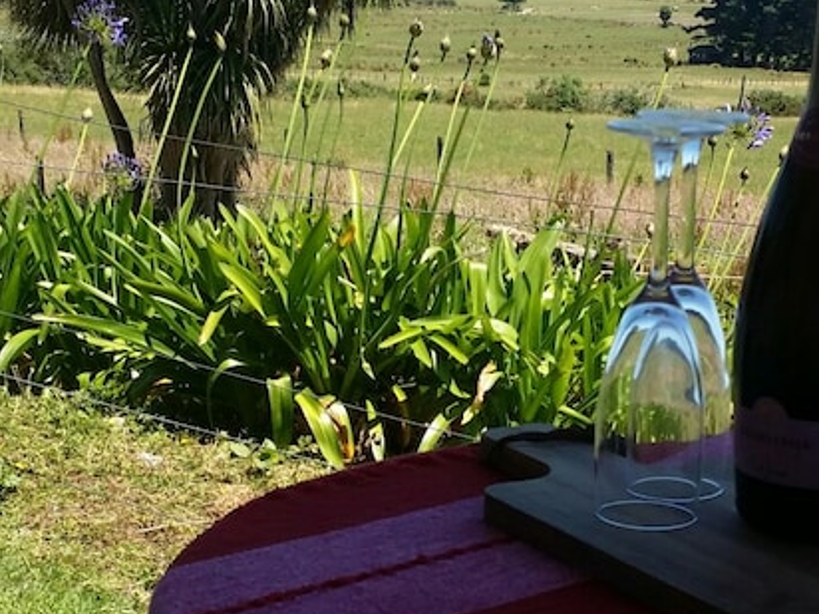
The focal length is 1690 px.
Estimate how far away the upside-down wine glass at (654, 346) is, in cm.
108.3
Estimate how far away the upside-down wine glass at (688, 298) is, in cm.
107.2
